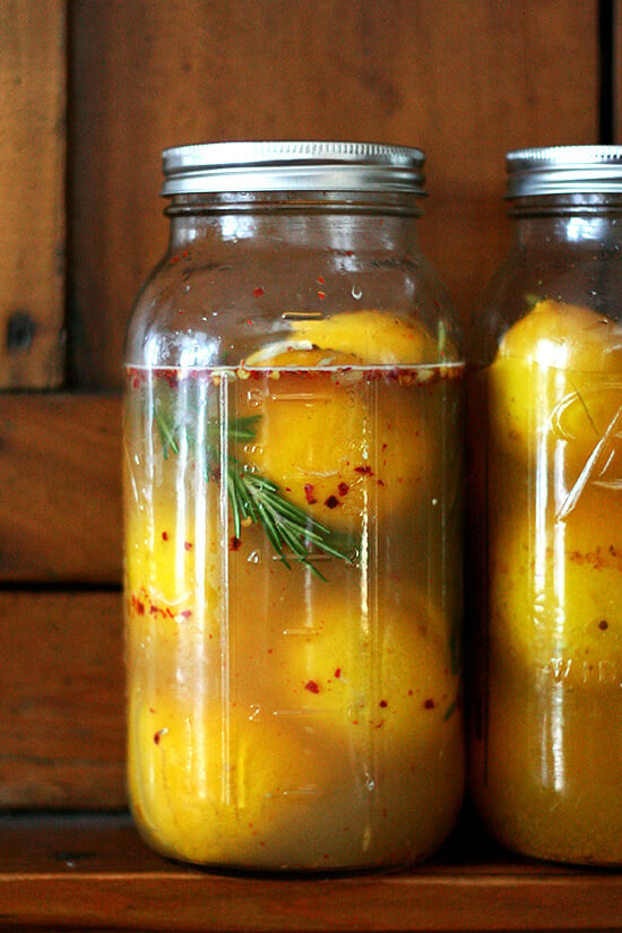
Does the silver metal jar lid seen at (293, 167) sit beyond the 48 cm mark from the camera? yes
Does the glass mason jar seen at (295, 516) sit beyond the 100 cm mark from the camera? no
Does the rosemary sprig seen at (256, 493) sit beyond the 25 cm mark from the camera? yes
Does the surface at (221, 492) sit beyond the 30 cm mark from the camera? yes
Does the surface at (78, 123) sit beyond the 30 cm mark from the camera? yes
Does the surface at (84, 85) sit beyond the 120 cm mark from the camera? no
